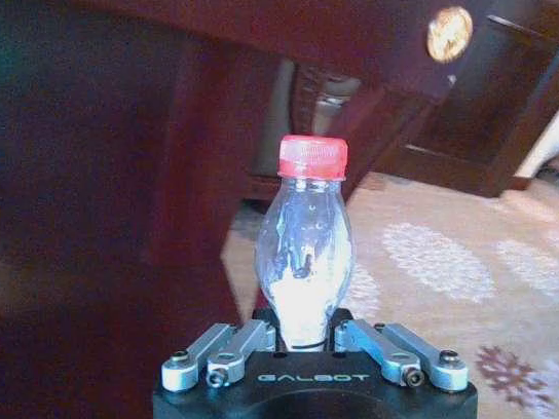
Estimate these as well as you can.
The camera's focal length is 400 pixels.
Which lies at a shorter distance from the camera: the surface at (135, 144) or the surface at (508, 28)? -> surface at (135, 144)
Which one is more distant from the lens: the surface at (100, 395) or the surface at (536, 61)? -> surface at (536, 61)
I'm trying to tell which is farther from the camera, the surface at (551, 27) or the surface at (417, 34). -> surface at (551, 27)
